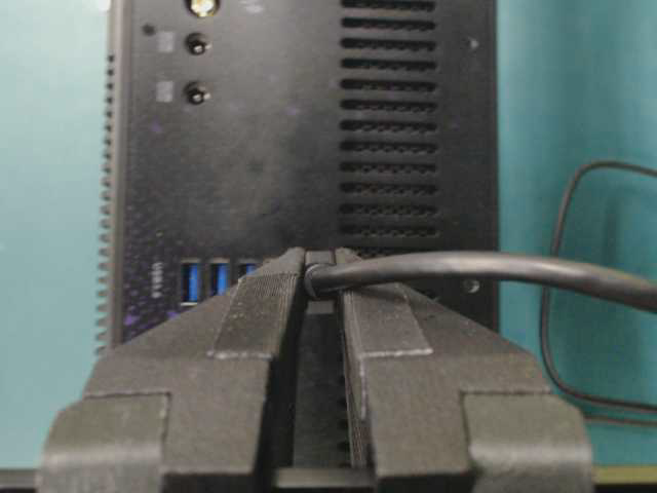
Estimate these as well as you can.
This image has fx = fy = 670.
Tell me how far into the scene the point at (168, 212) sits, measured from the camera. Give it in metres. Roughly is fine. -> Looks like 0.19m.
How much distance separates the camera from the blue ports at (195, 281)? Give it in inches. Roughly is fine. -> Estimated at 8in.
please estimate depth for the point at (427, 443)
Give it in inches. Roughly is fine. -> Estimated at 3in.
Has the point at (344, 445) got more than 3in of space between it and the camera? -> yes
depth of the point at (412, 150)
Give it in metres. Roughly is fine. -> That's 0.20m.
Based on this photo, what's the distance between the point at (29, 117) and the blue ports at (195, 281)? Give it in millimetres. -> Close to 227mm.
